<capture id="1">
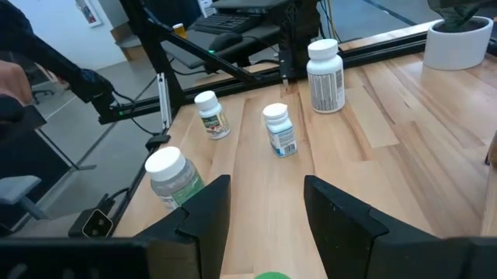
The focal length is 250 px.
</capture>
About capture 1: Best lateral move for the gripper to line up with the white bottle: right.
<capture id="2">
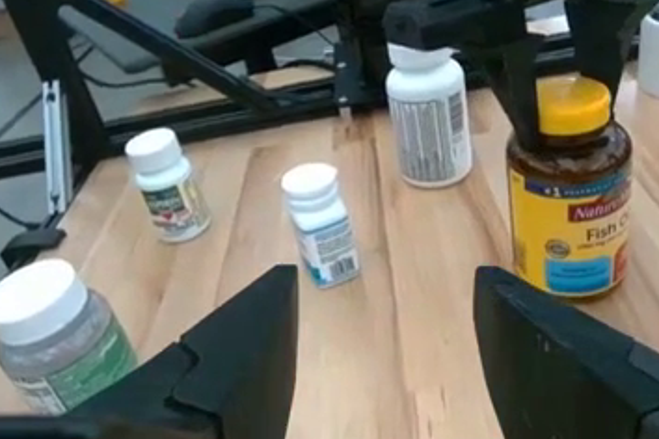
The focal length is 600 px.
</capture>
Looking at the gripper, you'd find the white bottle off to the left in this shot.
